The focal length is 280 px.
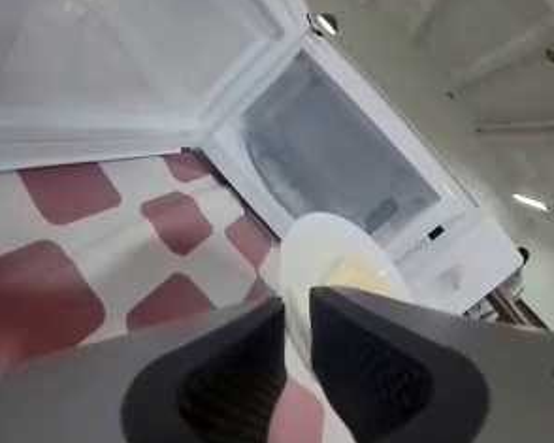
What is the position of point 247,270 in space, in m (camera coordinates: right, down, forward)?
(-0.034, 0.057, 0.334)

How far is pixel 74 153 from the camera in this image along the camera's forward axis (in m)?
0.207

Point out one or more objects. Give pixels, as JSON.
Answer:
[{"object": "plate", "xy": [336, 261]}]

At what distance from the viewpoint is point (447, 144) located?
3.815m

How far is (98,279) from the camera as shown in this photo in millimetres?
185

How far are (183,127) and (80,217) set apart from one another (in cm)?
17.4

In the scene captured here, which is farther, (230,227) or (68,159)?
(230,227)

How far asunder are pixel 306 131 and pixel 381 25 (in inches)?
162.16

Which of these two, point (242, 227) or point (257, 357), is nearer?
point (257, 357)

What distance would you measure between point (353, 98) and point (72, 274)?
13.83 inches

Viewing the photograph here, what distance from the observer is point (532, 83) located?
81.92 inches

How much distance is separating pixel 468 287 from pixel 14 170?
1.610ft

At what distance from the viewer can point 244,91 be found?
347 mm

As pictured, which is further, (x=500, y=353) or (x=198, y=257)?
(x=198, y=257)

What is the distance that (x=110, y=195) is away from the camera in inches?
9.27

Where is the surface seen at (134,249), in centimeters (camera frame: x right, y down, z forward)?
(-11.7, 2.7, 22.6)

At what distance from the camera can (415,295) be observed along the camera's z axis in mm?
362

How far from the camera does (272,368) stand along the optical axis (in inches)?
4.06
